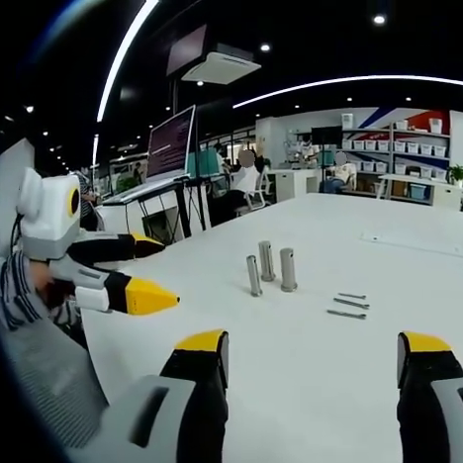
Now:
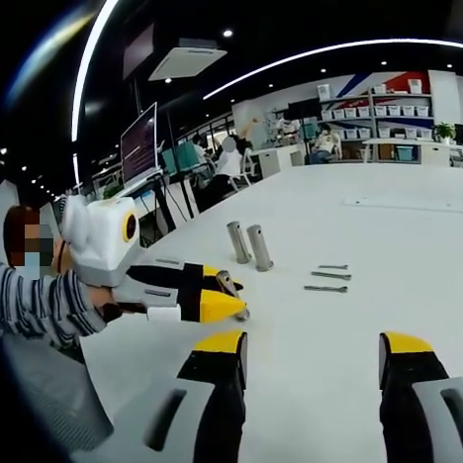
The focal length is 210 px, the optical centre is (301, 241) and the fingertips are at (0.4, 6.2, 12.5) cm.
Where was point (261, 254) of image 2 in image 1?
[289, 276]
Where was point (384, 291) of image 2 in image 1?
[397, 321]
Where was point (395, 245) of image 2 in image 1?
[407, 282]
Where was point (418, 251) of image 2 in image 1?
[428, 290]
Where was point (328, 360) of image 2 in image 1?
[348, 376]
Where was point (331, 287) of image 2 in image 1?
[351, 313]
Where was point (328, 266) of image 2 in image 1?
[347, 295]
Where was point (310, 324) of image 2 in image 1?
[332, 343]
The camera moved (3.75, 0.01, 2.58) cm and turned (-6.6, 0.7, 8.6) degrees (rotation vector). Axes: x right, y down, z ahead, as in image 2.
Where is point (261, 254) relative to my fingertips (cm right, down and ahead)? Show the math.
Match in image 1: (289, 276)
Lens distortion: small
Corrected for the turn = (289, 276) rotated by (6.6, -0.7, -8.6) degrees = (290, 253)
Disparity in x = 290 - 261 = 29 px
Pixels from centre = 290 - 301 = -11 px
Depth = (focal length * move right - pixels from centre * move ahead) / disparity = (210 * 3.75 - (-11) * 2.58) / 29 = (787.5 - (-28.38)) / 29 = 815.88 / 29 = 28.1 cm
Right of the camera = (x - centre x) * depth / focal length = (261 - 301) * 28.1 / 210 = -5.4 cm
Down from the camera = (y - centre y) * depth / focal length = (254 - 241) * 28.1 / 210 = 1.7 cm
Offset = (right, down, depth) - fingertips = (-5.4, 1.7, 28.1) - (0.4, 6.2, 12.5) = (-5.8, -4.5, 15.6) cm
Would closing now pinch that exact spot? no
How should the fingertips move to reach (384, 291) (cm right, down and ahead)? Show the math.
Match in image 1: (397, 321)
Lens distortion: too large to triangulate
Depth: about 22.2 cm
Right of the camera: about 9.4 cm
Down from the camera: about 5.7 cm
Offset = (right, down, depth) - fingertips = (9.4, 5.7, 22.2) - (0.4, 6.2, 12.5) = (9.0, -0.5, 9.7) cm
Would closing now pinch that exact spot? no
